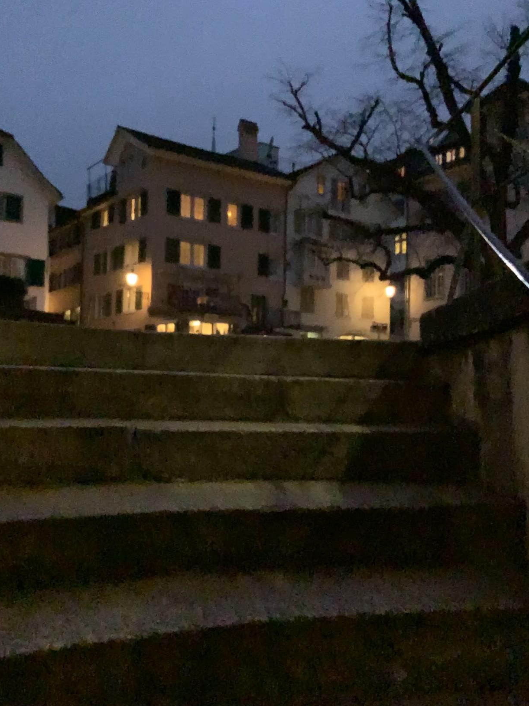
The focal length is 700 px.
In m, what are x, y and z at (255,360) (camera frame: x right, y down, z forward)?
(-0.03, 0.03, 2.76)

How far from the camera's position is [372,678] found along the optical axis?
1.49 m

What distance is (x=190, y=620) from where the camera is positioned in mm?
1411

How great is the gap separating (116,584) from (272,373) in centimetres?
119

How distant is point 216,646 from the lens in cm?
139

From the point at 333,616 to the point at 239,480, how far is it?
579 mm

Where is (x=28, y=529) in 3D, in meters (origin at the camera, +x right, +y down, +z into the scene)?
(-0.52, 0.39, 1.55)

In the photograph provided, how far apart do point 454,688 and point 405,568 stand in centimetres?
37

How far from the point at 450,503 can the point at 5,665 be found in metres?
1.25

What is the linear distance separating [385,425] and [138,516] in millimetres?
1059

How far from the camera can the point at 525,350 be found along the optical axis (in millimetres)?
1927

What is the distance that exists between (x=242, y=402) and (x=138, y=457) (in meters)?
0.54

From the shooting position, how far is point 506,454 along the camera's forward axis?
2047 millimetres

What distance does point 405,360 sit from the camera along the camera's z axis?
9.40 feet

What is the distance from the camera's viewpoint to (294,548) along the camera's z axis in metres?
1.81

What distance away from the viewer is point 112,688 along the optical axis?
1323 mm

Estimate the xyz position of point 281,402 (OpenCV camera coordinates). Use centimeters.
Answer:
(6, 18, 249)

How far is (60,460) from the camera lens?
187cm
